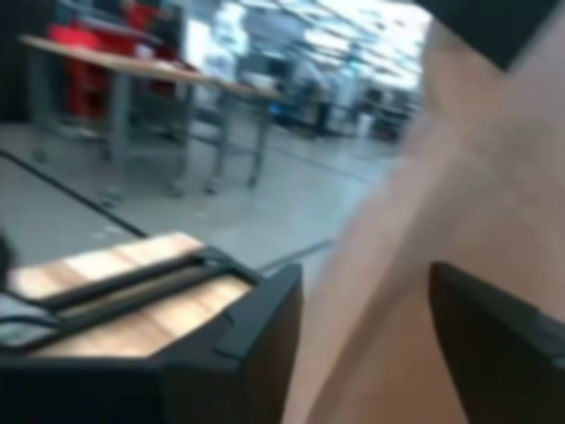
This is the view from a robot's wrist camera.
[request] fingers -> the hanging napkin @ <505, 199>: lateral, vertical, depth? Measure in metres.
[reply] Shift 0.035 metres right, 0.024 metres up and 0.002 metres back.
